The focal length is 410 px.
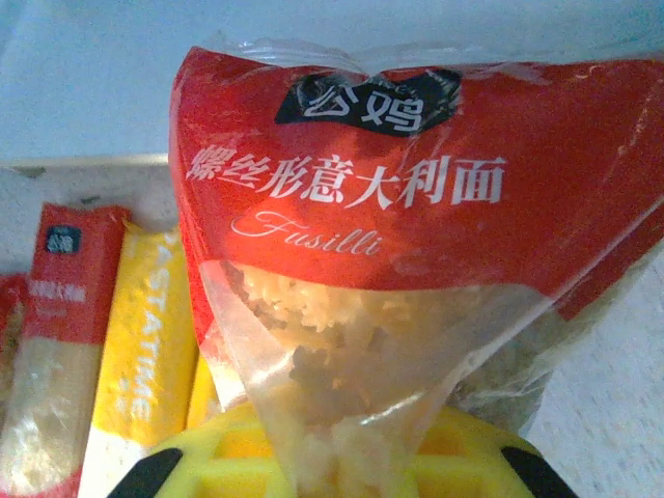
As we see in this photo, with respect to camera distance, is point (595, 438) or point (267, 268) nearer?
point (267, 268)

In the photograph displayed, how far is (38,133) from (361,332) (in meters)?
0.309

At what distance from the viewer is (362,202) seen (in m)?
0.093

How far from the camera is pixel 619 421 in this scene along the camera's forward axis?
20.5 centimetres

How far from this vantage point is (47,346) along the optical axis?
296mm

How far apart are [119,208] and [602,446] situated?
34.4 centimetres

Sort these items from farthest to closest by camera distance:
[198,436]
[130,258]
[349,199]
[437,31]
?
[130,258], [437,31], [349,199], [198,436]

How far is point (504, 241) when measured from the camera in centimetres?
8.3

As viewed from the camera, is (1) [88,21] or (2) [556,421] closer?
(2) [556,421]

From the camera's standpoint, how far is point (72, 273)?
11.75 inches

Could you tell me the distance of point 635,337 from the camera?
0.208m

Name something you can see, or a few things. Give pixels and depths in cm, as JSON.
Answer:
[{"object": "yellow pack", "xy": [145, 342], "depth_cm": 26.7}, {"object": "fusilli bag", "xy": [342, 260], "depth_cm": 8.4}, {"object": "red bag", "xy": [415, 209], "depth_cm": 9.0}]

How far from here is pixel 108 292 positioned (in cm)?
29.9

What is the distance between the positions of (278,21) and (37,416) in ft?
1.040

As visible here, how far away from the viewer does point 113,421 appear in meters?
0.269

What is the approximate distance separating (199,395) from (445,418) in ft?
0.700

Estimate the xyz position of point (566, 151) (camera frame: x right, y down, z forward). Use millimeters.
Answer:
(55, -24, 94)

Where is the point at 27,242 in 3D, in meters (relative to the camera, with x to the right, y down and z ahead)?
(-0.273, -0.010, 0.359)
